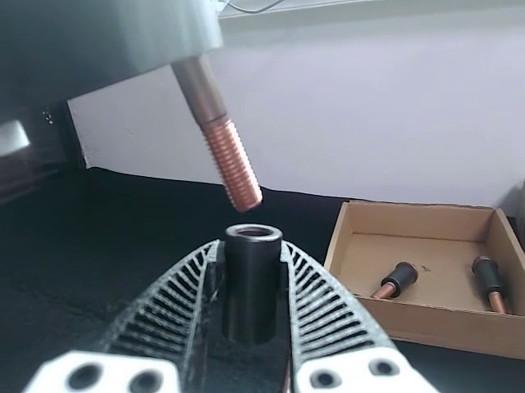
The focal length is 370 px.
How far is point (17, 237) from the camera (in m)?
0.512
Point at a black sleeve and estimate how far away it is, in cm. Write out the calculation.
Pixel: (252, 281)
Endpoints: (244, 343), (255, 224)
Size in pixels = √((255 − 244)² + (343 − 224)²) = 120 px
True size ≈ 4.1 cm
Depth = focal length × true size ÷ size in pixels = 370 × 4.1 ÷ 120 = 12.6 cm
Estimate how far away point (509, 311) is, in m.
0.286
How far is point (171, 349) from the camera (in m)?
0.086
